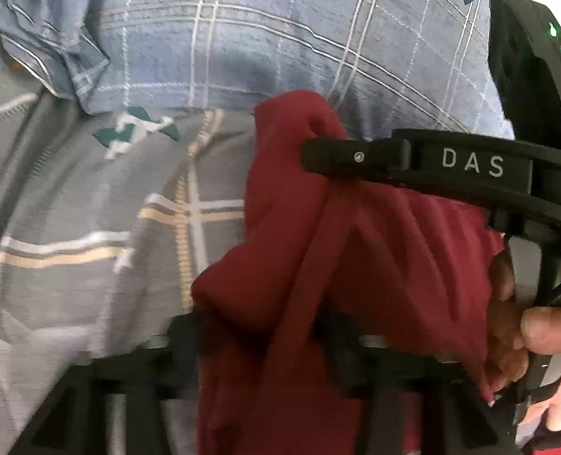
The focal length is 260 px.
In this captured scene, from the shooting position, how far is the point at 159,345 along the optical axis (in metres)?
0.072

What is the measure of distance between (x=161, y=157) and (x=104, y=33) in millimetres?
159

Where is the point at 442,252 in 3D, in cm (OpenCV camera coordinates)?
(13.4, 2.0, 18.3)

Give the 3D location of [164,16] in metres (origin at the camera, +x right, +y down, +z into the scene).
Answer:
(-0.100, -0.193, 0.157)

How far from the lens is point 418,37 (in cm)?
20.4

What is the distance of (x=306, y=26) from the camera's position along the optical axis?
0.188m

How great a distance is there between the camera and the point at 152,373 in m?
0.059

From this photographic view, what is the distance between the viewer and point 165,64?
0.194 meters

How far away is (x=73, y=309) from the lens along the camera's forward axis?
103mm

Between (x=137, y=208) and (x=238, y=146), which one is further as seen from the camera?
(x=238, y=146)

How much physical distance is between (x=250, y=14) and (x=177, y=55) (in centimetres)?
7.8

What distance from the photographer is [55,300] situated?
0.332ft

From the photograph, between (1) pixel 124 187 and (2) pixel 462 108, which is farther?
(2) pixel 462 108

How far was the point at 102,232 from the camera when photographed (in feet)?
0.421

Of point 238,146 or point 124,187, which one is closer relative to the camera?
point 124,187

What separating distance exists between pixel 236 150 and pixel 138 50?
14.6cm

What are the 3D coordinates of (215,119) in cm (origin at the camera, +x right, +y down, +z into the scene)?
(-5.8, -9.8, 21.4)

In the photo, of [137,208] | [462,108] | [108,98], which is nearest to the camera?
[137,208]

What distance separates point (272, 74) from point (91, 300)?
23.4 cm

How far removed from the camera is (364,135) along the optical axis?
0.285 metres

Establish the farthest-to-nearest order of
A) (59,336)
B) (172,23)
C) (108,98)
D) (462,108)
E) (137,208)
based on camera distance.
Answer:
(462,108)
(108,98)
(172,23)
(137,208)
(59,336)

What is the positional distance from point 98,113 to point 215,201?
16.9cm
